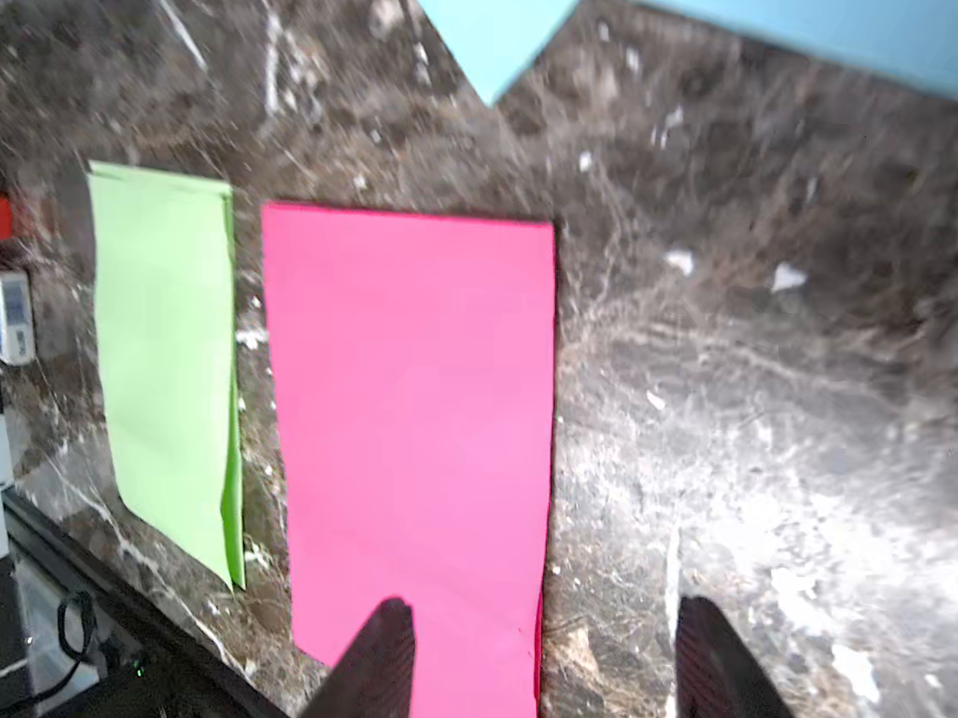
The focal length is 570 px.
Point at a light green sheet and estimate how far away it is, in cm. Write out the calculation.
Location: (167, 315)
Endpoints: (159, 171), (172, 539)
Apparent size = √((172 − 159)² + (539 − 171)²) = 368 px
True size ≈ 21.1 cm
Depth = focal length × true size ÷ apparent size = 570 × 21.1 ÷ 368 = 32.7 cm
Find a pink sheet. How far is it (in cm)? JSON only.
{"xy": [409, 305], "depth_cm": 21.8}
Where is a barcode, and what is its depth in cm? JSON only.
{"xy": [14, 298], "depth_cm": 42.2}
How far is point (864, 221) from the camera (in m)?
0.136
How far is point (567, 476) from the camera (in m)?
0.193
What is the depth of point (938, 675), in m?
0.141
